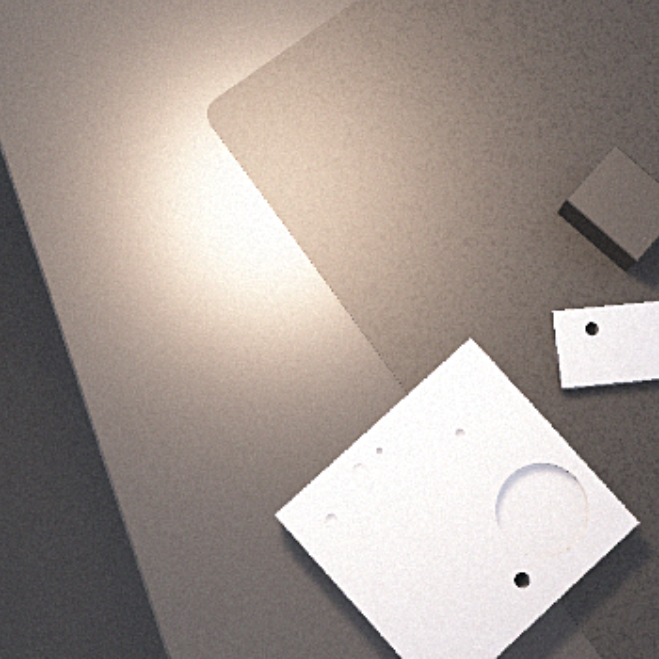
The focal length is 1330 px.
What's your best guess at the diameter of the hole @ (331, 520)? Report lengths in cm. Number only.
0.8
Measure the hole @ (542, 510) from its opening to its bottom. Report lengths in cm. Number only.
1.0
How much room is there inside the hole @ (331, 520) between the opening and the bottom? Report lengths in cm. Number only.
0.4
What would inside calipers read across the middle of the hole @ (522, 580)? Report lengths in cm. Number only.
0.9
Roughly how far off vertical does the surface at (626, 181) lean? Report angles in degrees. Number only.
90
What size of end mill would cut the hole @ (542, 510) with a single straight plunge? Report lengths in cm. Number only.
5.2
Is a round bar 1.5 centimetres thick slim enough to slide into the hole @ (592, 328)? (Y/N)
N
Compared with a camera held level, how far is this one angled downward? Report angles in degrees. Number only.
83
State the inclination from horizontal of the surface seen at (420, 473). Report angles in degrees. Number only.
0
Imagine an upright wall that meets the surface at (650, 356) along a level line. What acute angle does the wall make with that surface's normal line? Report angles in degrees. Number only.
0
